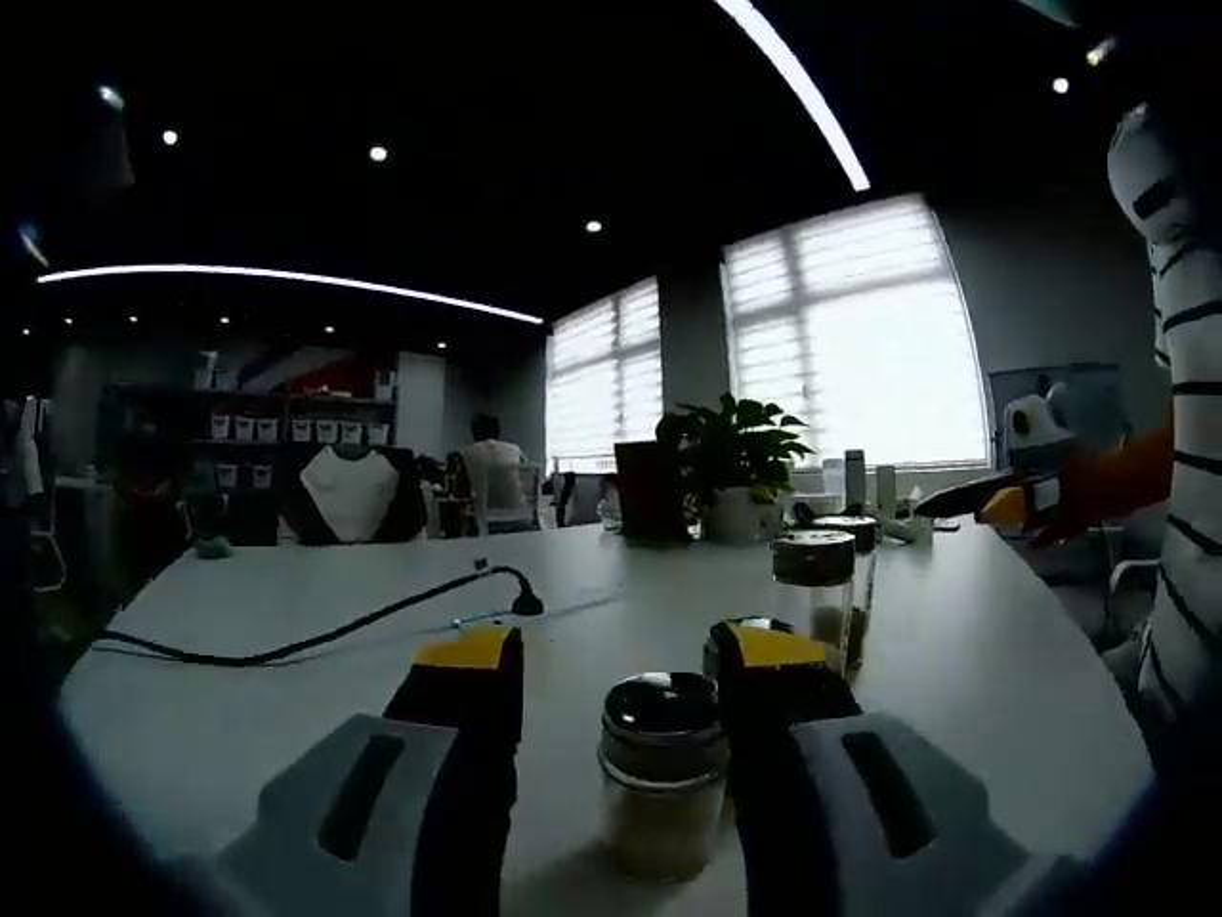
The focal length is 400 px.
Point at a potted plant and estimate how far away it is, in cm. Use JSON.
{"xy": [739, 447], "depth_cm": 94.7}
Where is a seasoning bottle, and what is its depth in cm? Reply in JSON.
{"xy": [812, 562], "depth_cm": 20.6}
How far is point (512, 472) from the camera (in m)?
2.632
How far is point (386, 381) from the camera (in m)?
4.328
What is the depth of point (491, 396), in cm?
539.5
